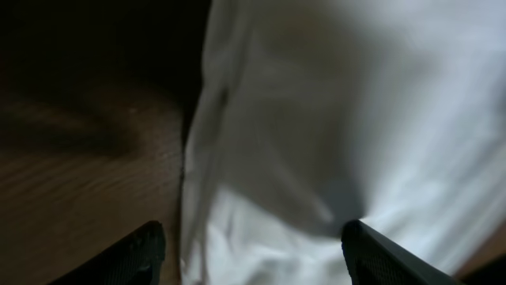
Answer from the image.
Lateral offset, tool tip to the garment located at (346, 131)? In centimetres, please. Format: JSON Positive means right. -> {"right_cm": 4.7}
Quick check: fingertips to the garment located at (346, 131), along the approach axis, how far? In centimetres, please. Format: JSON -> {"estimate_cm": 4.9}
